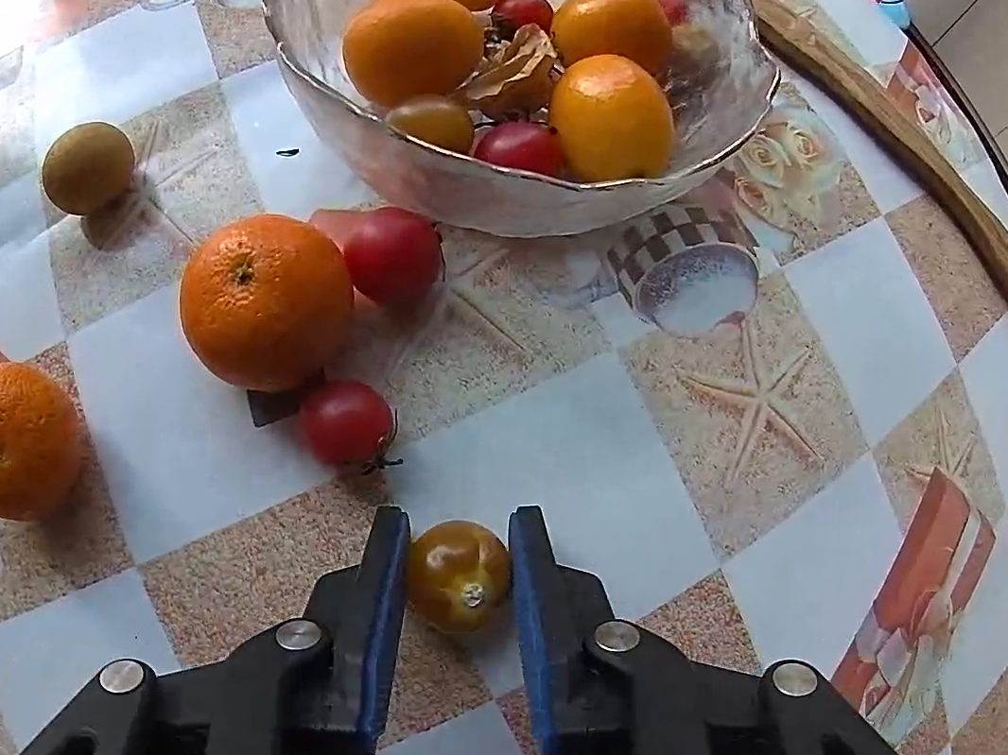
The depth of the red tomato @ (393, 250) is 12.7 cm.
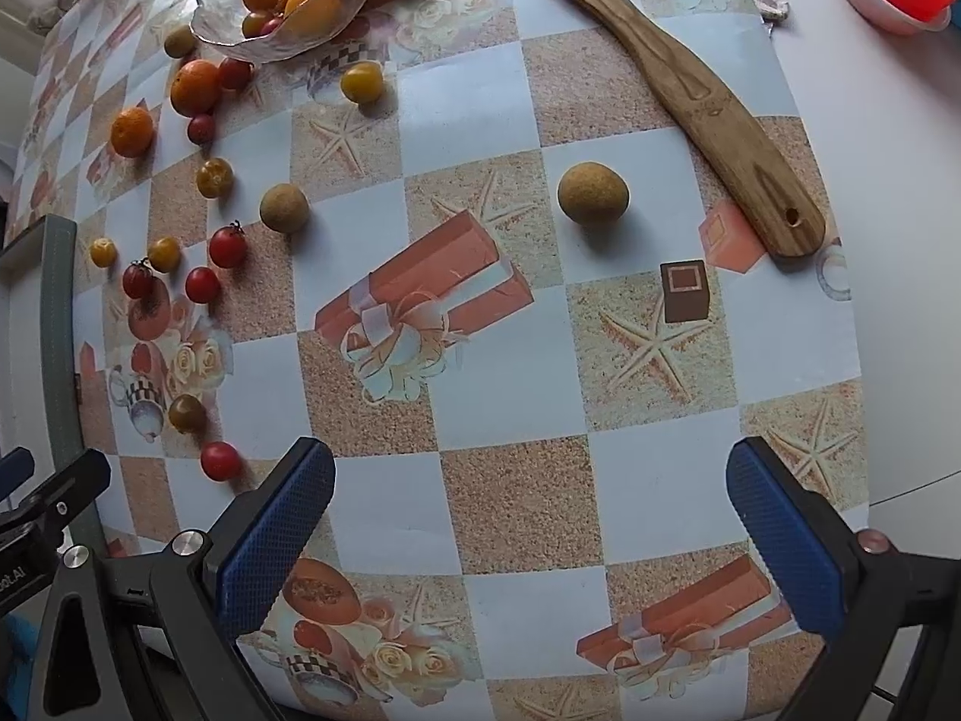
The depth of the tan round fruit @ (592, 193) is 17.5 cm.
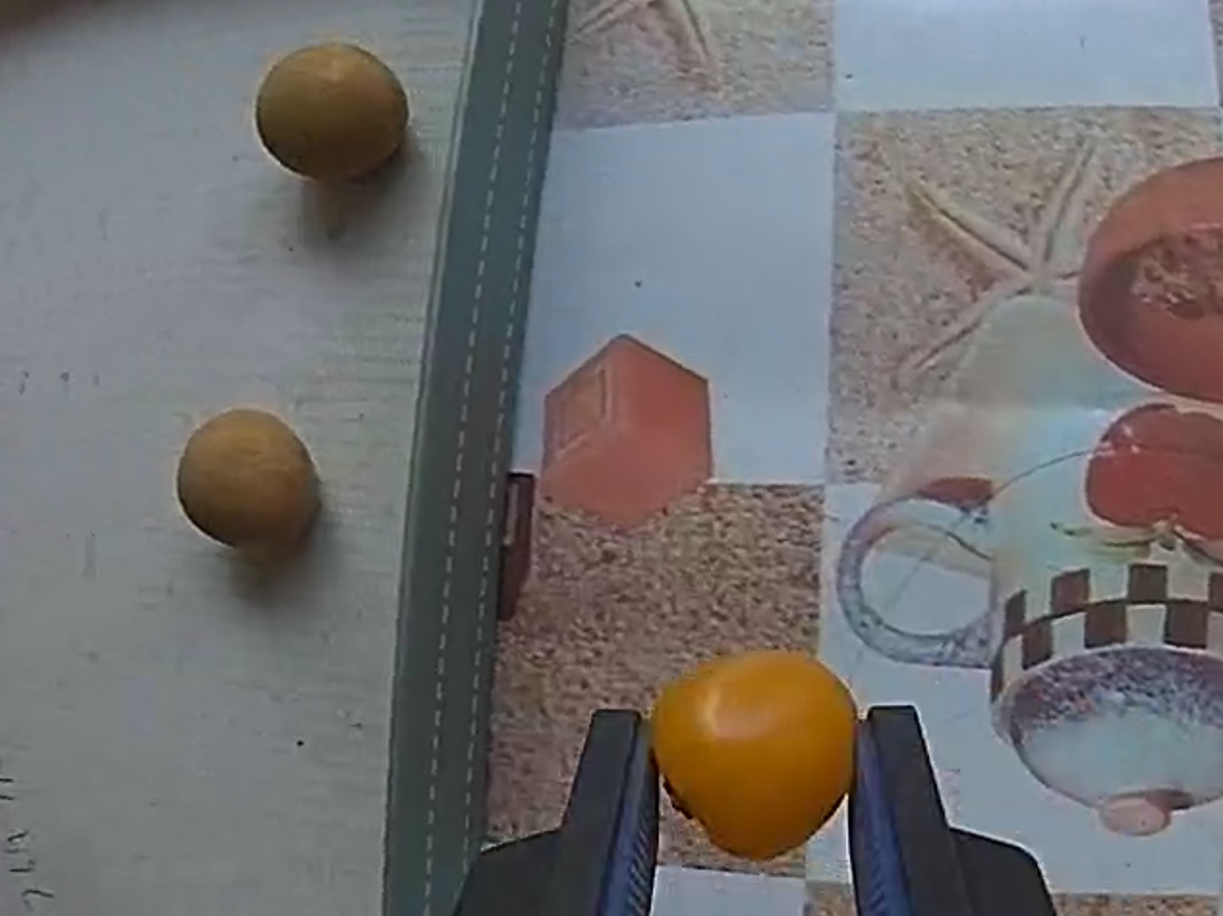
The depth of the tan round fruit @ (329, 103) is 19.6 cm.
